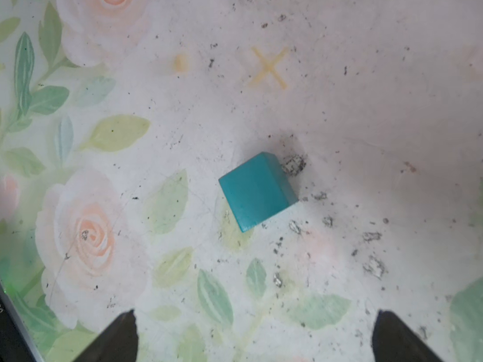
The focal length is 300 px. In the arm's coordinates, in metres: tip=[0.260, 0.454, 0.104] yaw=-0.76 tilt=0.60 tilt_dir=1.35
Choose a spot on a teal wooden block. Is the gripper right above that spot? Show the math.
Teal wooden block: at (256, 186)
Going straight down, the gripper lands at: (300, 255)
Offset right in the image: about -0.018 m
Offset up in the image: about 0.039 m
Image right, in the arm's axes = (cos(yaw), sin(yaw)) = (cos(-0.76), sin(-0.76)) = (0.725, -0.689)
Image up, in the arm's axes = (-sin(yaw), cos(yaw)) = (0.689, 0.725)
Move = offset right * image right + offset up * image up = -0.018 * (0.725, -0.689) + 0.039 * (0.689, 0.725) = (0.014, 0.041) m
New position = tip + move = (0.260, 0.454) + (0.014, 0.041) = (0.274, 0.495) m
Length of the move = sqrt(0.014^2 + 0.041^2) = 0.043 m
Lined up (within 0.02 m)? 0.043 >= 0.02, so no
